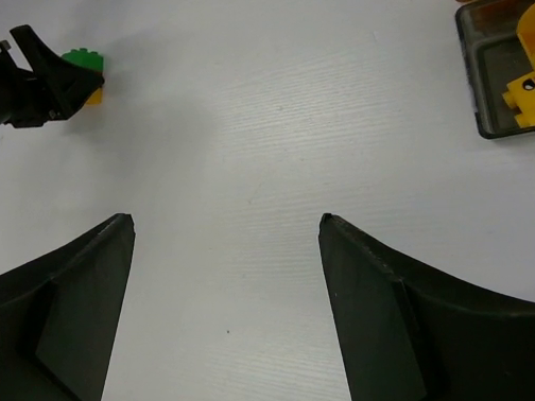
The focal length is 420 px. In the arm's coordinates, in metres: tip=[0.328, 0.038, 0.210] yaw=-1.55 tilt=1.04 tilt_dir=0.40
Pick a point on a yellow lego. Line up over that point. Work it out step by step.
Yellow lego: pixel (533, 96)
Where the gripper would land: (373, 205)
Offset right in the picture ≈ 0.103 m
Offset up in the picture ≈ 0.067 m
Picture right, in the arm's axes = (cos(yaw), sin(yaw)) = (cos(-1.55), sin(-1.55)) = (0.021, -1.000)
Picture up, in the arm's axes = (-sin(yaw), cos(yaw)) = (1.000, 0.021)
Move = offset right × picture right + offset up × picture up = 0.103 × (0.021, -1.000) + 0.067 × (1.000, 0.021) = (0.069, -0.102) m
New position = tip + move = (0.328, 0.038) + (0.069, -0.102) = (0.397, -0.064) m
Length of the move = √(0.069² + (-0.102)²) = 0.123 m
Already lined up (within 0.02 m)? 0.123 ≥ 0.02, so no
